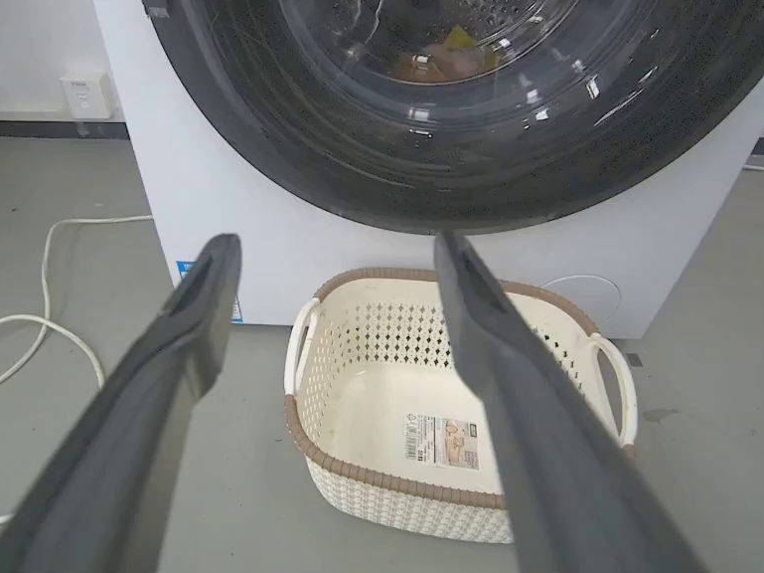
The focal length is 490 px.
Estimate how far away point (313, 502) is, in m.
0.510
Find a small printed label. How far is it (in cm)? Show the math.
Pixel: (438, 436)
Edges: (404, 436), (477, 445)
Apparent size = sqrt((477 - 404)^2 + (445 - 436)^2) = 74 px
Physical size ≈ 8.3 cm
Distance from the camera = focal length * physical size / apparent size = 490 * 8.3 / 74 = 55.0 cm
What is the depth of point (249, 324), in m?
0.694
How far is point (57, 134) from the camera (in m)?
1.164
